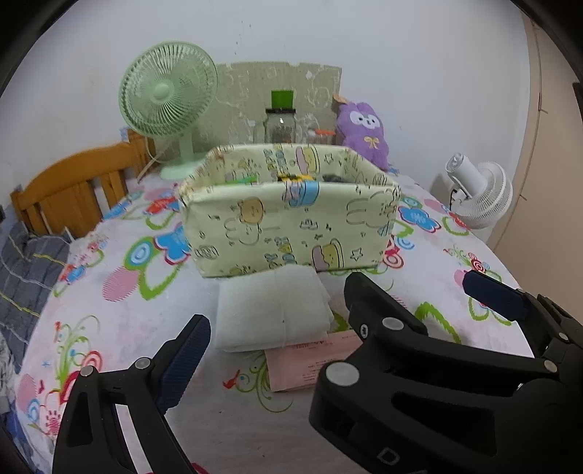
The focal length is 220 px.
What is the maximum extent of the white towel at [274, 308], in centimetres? 8.9
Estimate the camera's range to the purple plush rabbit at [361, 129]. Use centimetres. 49.5
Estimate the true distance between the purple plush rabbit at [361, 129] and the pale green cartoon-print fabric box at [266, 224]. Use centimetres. 47.6
